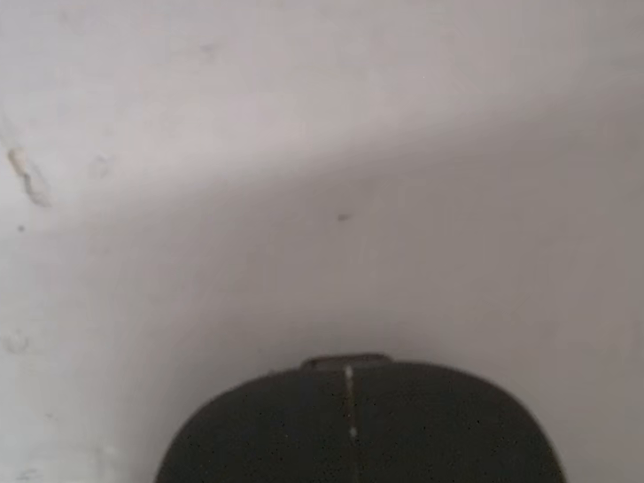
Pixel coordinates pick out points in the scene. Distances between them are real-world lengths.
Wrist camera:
Going straight from pixel column 198, row 179 to pixel column 101, row 13 covers 2.3 cm.
Going straight from pixel column 80, row 266 to pixel column 549, row 401 covers 7.0 cm.
Going straight from pixel column 33, row 270 to pixel column 512, row 127 covers 6.9 cm.
Pixel column 549, row 401 has a depth from the camera of 8.6 cm.
